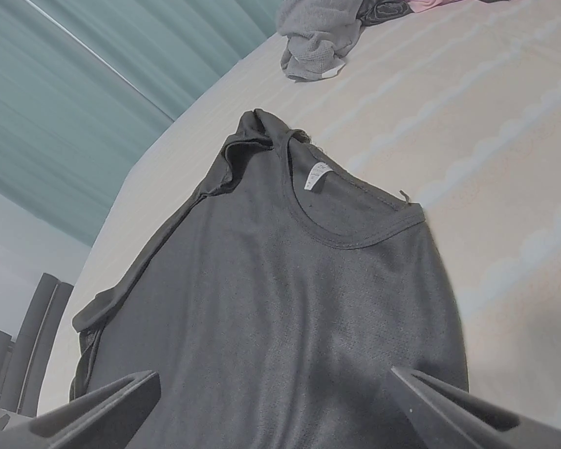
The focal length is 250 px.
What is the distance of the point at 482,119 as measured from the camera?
0.546 feet

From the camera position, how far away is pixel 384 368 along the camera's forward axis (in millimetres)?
120

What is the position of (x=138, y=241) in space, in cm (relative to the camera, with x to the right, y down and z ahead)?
(-30.2, 3.3, 49.2)

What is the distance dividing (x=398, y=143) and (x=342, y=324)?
0.525 feet

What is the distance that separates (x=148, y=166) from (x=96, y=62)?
0.950 metres

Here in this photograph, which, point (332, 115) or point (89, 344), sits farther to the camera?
point (89, 344)

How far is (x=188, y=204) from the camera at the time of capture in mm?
393

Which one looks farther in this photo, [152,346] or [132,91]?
[132,91]

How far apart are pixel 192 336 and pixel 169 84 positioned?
1.631 m

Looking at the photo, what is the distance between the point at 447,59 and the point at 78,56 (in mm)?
1838

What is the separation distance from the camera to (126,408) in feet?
0.193

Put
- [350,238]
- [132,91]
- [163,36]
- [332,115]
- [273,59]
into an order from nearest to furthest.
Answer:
[350,238], [332,115], [273,59], [163,36], [132,91]

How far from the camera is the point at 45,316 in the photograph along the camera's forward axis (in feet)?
4.860

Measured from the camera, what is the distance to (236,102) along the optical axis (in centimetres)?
61.0

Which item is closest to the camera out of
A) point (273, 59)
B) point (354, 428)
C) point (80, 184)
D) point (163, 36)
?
point (354, 428)

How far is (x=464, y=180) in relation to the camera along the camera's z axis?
153 mm

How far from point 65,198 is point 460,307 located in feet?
8.401

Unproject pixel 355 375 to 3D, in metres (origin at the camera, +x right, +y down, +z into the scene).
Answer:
(0.043, 0.084, 0.126)

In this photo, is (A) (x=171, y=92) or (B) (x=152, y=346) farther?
(A) (x=171, y=92)

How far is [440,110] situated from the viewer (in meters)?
0.198

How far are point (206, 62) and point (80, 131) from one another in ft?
3.272

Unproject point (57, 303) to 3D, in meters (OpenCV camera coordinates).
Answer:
(-1.898, 0.631, 1.622)

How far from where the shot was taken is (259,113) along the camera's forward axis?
366mm
